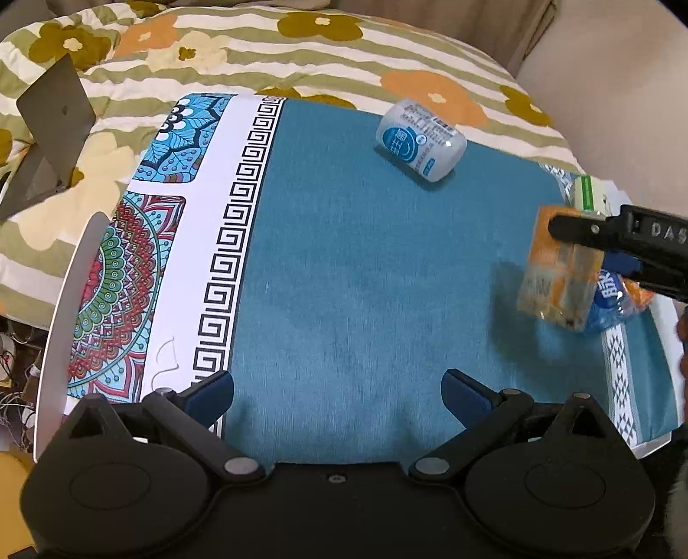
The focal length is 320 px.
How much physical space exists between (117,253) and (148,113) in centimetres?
52.7

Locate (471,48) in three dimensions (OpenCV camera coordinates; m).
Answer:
(0.518, -0.946, 0.991)

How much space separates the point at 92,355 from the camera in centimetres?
17.6

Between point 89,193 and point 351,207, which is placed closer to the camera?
point 351,207

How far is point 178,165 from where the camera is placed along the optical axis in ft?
0.87

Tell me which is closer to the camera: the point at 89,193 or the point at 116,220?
the point at 116,220

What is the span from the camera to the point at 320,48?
720 millimetres

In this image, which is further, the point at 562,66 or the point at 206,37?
the point at 562,66

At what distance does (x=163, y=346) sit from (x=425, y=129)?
0.28 metres

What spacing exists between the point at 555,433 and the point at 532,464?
0.02 meters

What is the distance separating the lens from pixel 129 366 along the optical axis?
0.19 meters

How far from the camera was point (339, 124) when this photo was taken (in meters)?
0.33

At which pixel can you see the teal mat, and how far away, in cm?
[366, 280], 25.3 cm

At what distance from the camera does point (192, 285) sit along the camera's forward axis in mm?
223

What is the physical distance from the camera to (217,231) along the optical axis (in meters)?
0.24

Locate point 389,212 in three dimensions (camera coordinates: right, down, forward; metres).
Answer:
(0.041, -0.060, 0.286)

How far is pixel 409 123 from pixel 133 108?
64.3cm

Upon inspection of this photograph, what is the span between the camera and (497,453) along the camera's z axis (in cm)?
6.0

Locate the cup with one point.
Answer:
(560, 276)
